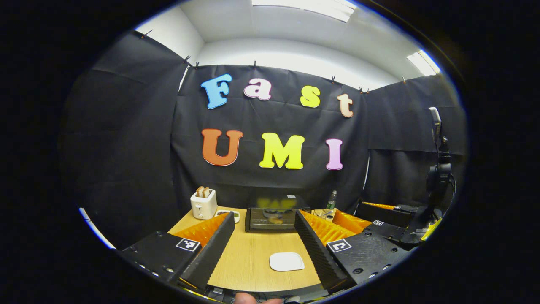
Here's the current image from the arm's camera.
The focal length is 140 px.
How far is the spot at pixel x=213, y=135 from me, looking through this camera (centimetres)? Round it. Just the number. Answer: 93
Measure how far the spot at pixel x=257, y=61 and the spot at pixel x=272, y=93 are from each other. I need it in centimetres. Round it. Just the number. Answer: 43
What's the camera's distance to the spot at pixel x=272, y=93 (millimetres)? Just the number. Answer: 977
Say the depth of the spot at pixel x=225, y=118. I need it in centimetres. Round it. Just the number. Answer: 95
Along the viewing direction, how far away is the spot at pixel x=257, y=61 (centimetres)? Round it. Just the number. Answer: 95
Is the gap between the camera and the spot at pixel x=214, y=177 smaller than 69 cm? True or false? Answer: false
